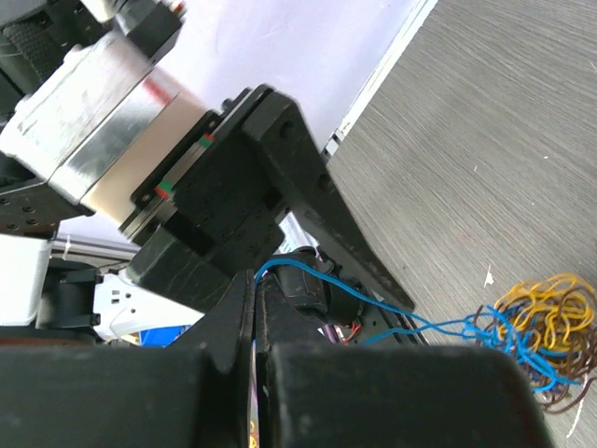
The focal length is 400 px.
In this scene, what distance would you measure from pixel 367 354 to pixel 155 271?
122mm

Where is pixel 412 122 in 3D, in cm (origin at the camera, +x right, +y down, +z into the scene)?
(14.7, -13.2, 54.2)

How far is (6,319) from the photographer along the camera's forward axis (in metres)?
0.346

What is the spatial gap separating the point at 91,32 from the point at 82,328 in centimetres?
33.5

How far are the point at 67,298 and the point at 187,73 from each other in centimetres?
36.1

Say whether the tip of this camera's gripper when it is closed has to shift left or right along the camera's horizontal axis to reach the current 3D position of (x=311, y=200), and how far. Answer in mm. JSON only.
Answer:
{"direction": "right", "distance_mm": 21}

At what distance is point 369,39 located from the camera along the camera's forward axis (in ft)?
2.154

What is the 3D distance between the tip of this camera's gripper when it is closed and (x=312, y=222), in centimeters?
4.6

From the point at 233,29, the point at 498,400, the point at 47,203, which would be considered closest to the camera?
the point at 498,400

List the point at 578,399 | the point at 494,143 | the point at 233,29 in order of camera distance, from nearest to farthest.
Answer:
the point at 578,399
the point at 494,143
the point at 233,29

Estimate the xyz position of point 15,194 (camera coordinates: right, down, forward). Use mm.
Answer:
(-153, -16, 204)

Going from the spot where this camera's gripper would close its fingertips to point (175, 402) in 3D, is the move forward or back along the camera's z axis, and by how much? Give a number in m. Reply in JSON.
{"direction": "back", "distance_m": 0.117}

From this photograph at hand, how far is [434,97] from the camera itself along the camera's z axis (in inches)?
20.58

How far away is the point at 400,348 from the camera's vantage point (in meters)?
0.035

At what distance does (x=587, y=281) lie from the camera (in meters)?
0.357

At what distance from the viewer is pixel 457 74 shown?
0.503 m

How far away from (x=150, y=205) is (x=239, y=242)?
0.162 feet

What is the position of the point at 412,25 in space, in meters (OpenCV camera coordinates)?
(0.159, -0.278, 0.582)

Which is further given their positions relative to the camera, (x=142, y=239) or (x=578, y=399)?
(x=578, y=399)

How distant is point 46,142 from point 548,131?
437 millimetres

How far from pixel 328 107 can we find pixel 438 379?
2.334 feet

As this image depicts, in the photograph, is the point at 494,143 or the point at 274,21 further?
the point at 274,21

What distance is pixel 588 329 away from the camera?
1.114ft

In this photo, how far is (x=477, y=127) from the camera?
18.39 inches

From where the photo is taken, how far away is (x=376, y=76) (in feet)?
2.046

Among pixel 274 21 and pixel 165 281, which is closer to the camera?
pixel 165 281

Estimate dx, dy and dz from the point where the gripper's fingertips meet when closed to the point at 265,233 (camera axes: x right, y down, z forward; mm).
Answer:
(0, -15, 49)
